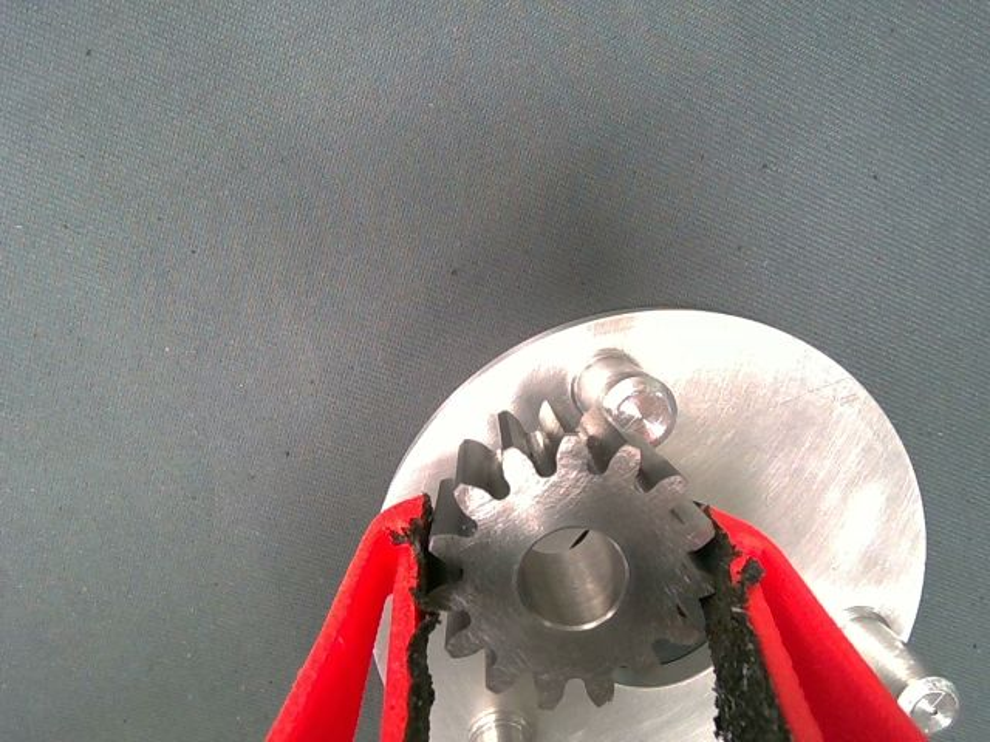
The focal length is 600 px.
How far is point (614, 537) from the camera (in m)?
0.083
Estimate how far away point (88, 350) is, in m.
0.128
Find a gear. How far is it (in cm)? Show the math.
Location: (571, 580)
Opposite edges: (433, 552), (691, 559)
Apparent span = sqrt((691 - 433)^2 + (559 - 552)^2) = 258 px
Physical span: about 3.6 cm
Distance = focal length * physical span / apparent span = 600 * 3.6 / 258 = 8.4 cm
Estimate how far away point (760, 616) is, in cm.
7.3
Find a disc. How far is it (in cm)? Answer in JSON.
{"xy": [775, 418], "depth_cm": 13.3}
